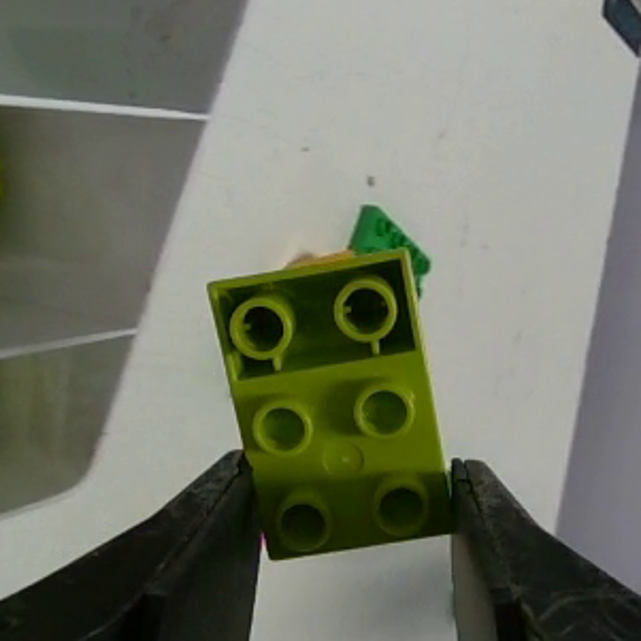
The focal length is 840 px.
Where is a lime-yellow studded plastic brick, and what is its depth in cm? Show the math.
Position in the image: (324, 356)
Opposite edges: (308, 267), (356, 546)
Size in pixels = √((356 - 308)² + (546 - 267)²) = 283 px
Real size ≈ 4.7 cm
Distance = focal length · real size / size in pixels = 840 · 4.7 / 283 = 14.0 cm
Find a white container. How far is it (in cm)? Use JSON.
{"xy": [45, 15], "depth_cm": 19.5}
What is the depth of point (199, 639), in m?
0.098
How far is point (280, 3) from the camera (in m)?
0.347
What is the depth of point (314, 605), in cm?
46.3
